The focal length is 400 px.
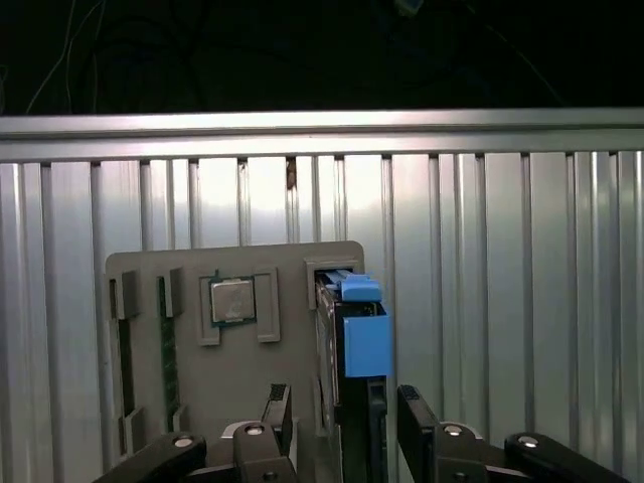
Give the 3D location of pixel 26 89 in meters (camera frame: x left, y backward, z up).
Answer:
(0.779, -1.037, 0.416)

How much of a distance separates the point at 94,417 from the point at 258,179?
238 mm

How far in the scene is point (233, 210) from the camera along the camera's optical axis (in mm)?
327

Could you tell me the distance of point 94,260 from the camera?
323 mm

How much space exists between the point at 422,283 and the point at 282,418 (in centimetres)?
23.9

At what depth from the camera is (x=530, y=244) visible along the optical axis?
0.339 meters

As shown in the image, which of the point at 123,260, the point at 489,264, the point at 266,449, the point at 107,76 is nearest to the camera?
the point at 266,449

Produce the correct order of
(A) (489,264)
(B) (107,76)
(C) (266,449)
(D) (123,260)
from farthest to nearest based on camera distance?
(B) (107,76), (A) (489,264), (D) (123,260), (C) (266,449)

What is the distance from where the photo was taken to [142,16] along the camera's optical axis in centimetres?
104.7

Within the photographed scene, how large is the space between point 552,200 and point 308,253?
0.215 m

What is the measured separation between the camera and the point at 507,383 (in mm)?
340

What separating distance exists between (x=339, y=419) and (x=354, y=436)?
10 mm

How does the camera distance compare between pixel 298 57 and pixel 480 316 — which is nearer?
pixel 480 316

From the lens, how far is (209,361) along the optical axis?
320 millimetres

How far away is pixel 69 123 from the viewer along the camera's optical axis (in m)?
0.318

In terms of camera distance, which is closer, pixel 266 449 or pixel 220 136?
pixel 266 449

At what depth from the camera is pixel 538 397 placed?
34.1 centimetres

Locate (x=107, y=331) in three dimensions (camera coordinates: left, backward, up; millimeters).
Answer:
(176, -324, -70)

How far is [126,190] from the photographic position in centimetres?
32.3

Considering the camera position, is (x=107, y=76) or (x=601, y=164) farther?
(x=107, y=76)

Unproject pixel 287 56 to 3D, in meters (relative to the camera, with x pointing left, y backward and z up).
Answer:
(0.093, -1.062, 0.510)

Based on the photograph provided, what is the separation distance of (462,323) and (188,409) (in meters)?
0.237

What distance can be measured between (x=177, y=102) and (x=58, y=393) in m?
0.899
